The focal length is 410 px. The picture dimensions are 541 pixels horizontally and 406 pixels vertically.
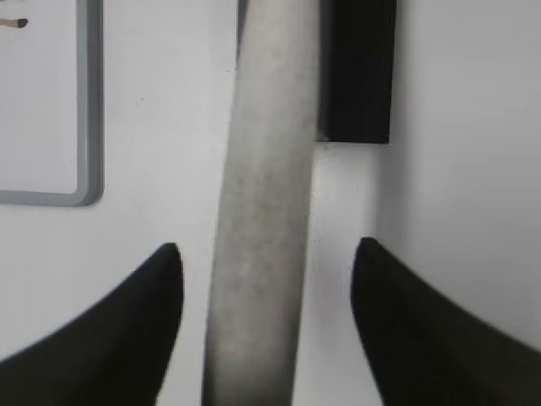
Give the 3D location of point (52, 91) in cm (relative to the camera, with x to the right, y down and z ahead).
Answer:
(-12.5, -5.5, 23.9)

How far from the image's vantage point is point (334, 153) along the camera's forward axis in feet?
0.72

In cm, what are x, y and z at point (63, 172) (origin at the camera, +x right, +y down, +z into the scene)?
(-12.0, -0.9, 24.2)

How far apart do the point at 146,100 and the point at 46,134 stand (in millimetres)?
63

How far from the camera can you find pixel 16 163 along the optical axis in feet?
0.81

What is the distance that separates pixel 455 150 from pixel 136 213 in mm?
178

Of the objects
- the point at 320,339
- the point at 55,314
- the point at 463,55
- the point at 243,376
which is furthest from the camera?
the point at 55,314

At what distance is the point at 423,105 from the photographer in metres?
0.21

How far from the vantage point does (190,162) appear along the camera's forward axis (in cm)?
23.5

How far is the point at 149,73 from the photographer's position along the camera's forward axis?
0.23m

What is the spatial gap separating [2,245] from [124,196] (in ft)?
0.29

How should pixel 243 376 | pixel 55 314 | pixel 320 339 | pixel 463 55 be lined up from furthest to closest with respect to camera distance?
pixel 55 314 → pixel 320 339 → pixel 463 55 → pixel 243 376

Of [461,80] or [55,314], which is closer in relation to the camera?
[461,80]

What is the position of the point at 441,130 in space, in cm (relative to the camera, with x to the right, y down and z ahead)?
(8.6, -2.9, 21.1)

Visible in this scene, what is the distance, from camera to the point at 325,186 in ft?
0.73

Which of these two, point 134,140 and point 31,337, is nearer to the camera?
point 134,140

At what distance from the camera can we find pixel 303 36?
0.09 metres

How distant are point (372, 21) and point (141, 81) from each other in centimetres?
12.9

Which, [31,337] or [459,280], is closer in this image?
[459,280]

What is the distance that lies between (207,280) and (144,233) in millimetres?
46

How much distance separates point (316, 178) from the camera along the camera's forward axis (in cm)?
22.4

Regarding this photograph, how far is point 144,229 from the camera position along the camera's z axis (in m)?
0.24

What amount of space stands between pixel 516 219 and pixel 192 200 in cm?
17.0
